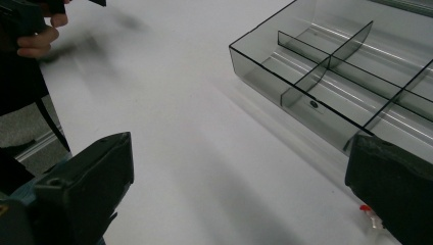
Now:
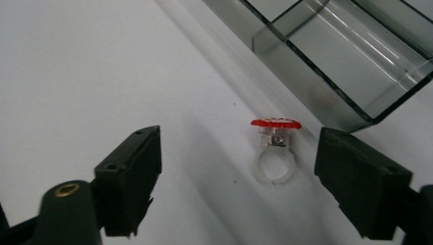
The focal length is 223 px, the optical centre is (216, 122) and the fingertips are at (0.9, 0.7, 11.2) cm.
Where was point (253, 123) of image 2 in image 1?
[363, 208]
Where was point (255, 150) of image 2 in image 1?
[367, 235]
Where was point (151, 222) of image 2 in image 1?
out of view
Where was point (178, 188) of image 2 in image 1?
out of view
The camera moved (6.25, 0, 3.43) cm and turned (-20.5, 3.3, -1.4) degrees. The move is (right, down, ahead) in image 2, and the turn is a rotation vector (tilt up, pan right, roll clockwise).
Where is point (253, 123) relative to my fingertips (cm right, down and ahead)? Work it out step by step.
In image 1: (363, 208)
Lens distortion: small
Corrected for the turn = (363, 208) rotated by (20.5, -3.3, 1.4) degrees = (335, 126)
Shift in x = 335 − 253 = 82 px
Pixels from centre = 335 − 216 = 119 px
Depth = (focal length × move right − pixels from centre × move ahead) ÷ shift = (223 × 6.25 − 119 × 3.43) ÷ 82 = (1393.75 − 408.17) ÷ 82 = 985.58 ÷ 82 = 12.0 cm
Right of the camera = (x − centre x) × depth ÷ focal length = (253 − 216) × 12.0 ÷ 223 = 2.0 cm
Down from the camera = (y − centre y) × depth ÷ focal length = (123 − 122) × 12.0 ÷ 223 = 0.1 cm
From the fingertips = (right, down, depth) − fingertips = (2.0, 0.1, 12.0) − (0.9, 0.7, 11.2) = (1.1, -0.6, 0.8) cm
Is that point where the fingertips would close? maybe
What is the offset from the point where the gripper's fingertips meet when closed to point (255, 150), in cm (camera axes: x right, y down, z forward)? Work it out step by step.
In image 1: (367, 235)
Lens distortion: small
Corrected for the turn = (367, 235) rotated by (20.5, -3.3, 1.4) degrees = (333, 148)
Shift in x = 333 − 255 = 78 px
Pixels from centre = 333 − 216 = 117 px
Depth = (focal length × move right − pixels from centre × move ahead) ÷ shift = (223 × 6.25 − 117 × 3.43) ÷ 78 = (1393.75 − 401.31) ÷ 78 = 992.44 ÷ 78 = 12.7 cm
Right of the camera = (x − centre x) × depth ÷ focal length = (255 − 216) × 12.7 ÷ 223 = 2.2 cm
Down from the camera = (y − centre y) × depth ÷ focal length = (150 − 122) × 12.7 ÷ 223 = 1.6 cm
From the fingertips = (right, down, depth) − fingertips = (2.2, 1.6, 12.7) − (0.9, 0.7, 11.2) = (1.3, 0.9, 1.5) cm
Is that point where the fingertips would close? maybe
